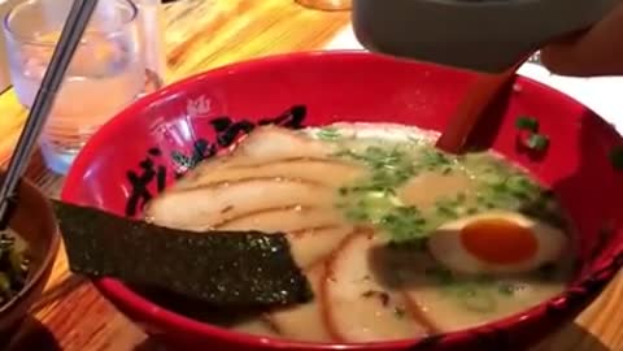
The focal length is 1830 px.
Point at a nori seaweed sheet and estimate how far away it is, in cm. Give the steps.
Pixel: (183, 259)
Opposite edges: (61, 233), (308, 285)
Apparent size = √((308 − 61)² + (285 − 233)²) = 252 px
Actual size ≈ 8.8 cm
Depth = focal length × actual size / apparent size = 1830 × 8.8 / 252 = 63.9 cm
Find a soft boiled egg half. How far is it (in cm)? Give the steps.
Pixel: (496, 243)
Opposite edges: (428, 245), (567, 242)
Apparent size = √((567 − 428)² + (245 − 242)²) = 139 px
Actual size ≈ 5.2 cm
Depth = focal length × actual size / apparent size = 1830 × 5.2 / 139 = 68.5 cm
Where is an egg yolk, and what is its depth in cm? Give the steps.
Pixel: (499, 241)
Opposite edges: (461, 235), (536, 246)
Apparent size = √((536 − 461)² + (246 − 235)²) = 76 px
Actual size ≈ 2.9 cm
Depth = focal length × actual size / apparent size = 1830 × 2.9 / 76 = 69.8 cm
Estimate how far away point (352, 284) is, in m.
0.660
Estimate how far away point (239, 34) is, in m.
0.925
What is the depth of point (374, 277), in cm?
66.5
